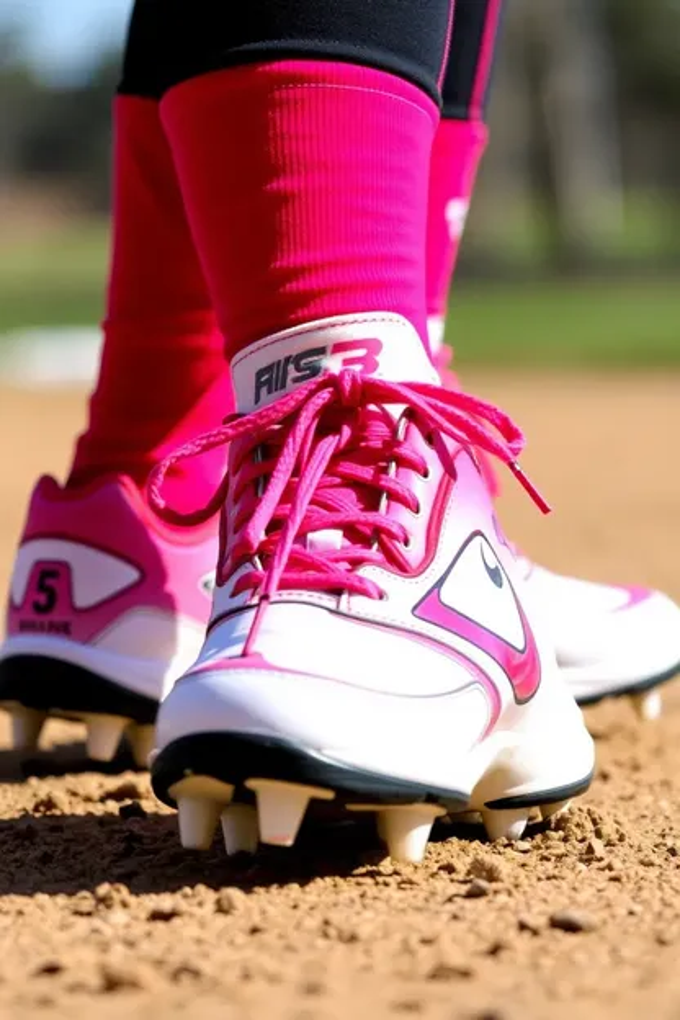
Is it the case that the pink sock at (151,322) is closer to the camera than the black sole at (309,772)? (Y/N)
=> N.
How far is the shoe tongue at (329,353) from me, looking through this camera?
=> 78.5 cm.
Check: the pink and white cleat at (363,608) nearer than 30 cm to camera? (Y/N)
=> N.
From where the camera sits, does the shoelace bow at (332,478) lie nearer than the spot at pixel (138,697)? (Y/N)
=> Y.
How far does the spot at pixel (221,4) lie from the point of view of this shot?
=> 79.0 cm.
